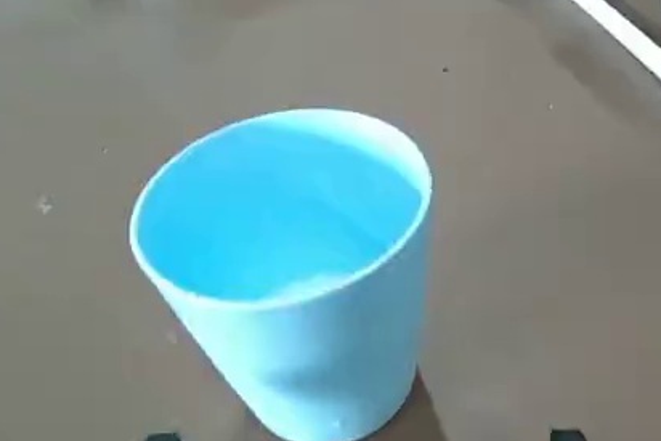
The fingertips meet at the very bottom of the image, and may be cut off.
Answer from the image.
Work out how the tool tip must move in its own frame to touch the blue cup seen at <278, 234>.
Left by 33 mm, up by 43 mm, forward by 50 mm
